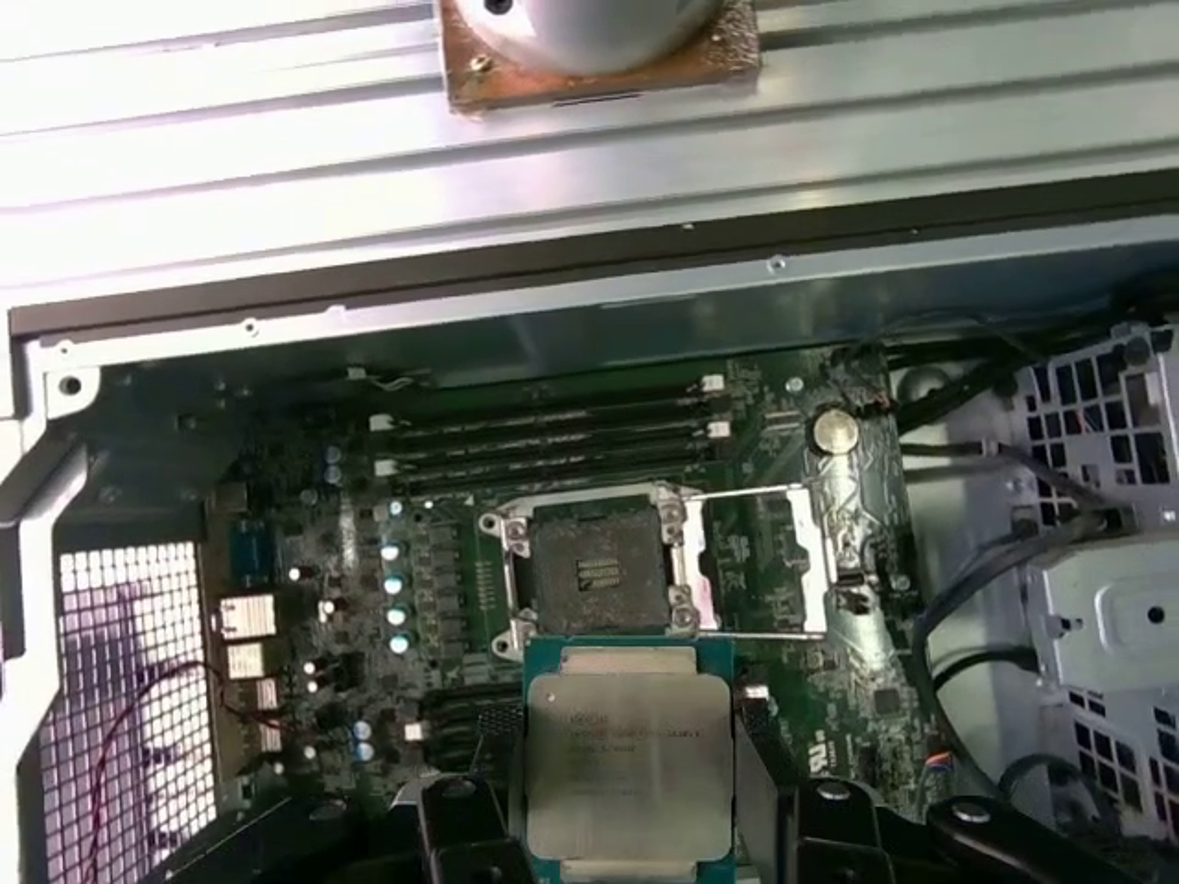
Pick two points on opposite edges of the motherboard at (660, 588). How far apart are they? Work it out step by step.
True span ≈ 30.2 cm
Opposite edges: (214, 606), (911, 579)
Span in the image = sqrt((911 - 214)^2 + (606 - 579)^2) = 698 px
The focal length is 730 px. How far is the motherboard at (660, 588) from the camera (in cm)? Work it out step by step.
Depth = focal length * true span / span in the image = 730 * 30.2 / 698 = 31.6 cm
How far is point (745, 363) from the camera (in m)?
0.336
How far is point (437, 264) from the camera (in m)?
0.189
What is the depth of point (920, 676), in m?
0.316
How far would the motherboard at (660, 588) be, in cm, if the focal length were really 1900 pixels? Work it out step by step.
Depth = focal length * true span / span in the image = 1900 * 30.2 / 698 = 82.2 cm
